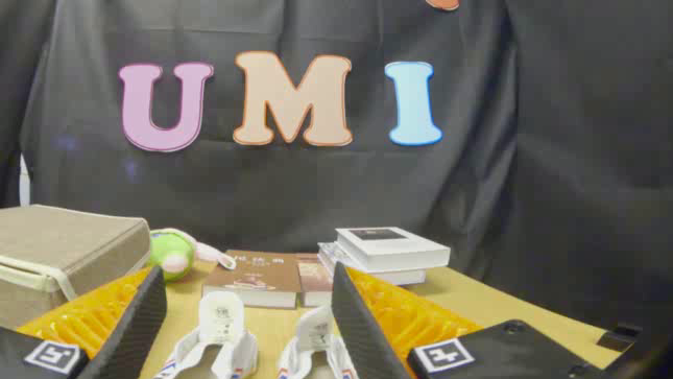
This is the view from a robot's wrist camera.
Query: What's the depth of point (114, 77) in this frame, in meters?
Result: ~0.855 meters
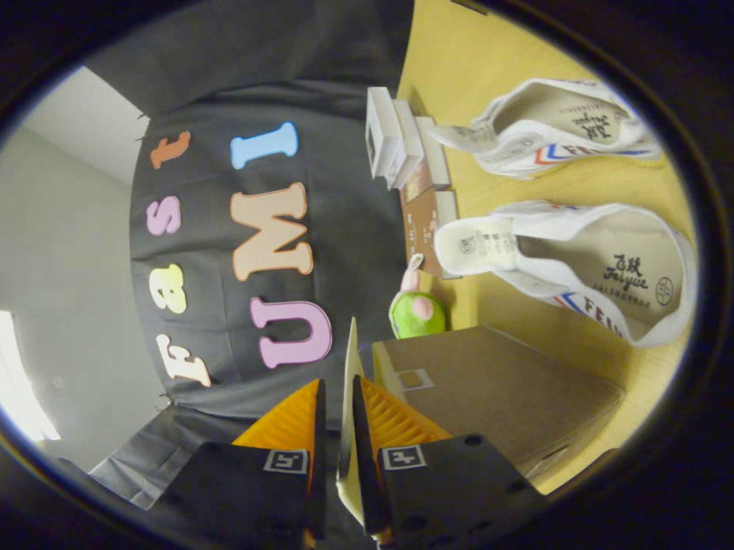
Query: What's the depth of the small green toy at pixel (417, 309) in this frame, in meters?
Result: ~0.450 meters
